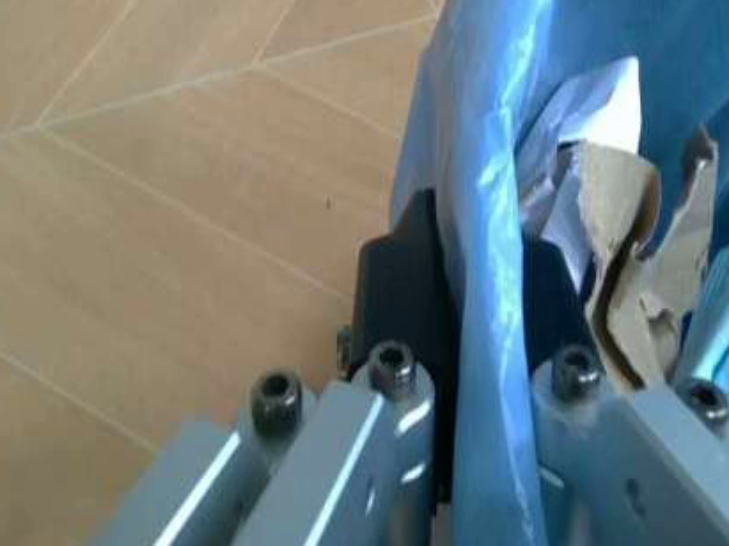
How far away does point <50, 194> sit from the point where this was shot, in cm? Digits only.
50.8
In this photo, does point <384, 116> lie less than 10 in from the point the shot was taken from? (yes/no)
No.
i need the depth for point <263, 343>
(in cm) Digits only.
46.5
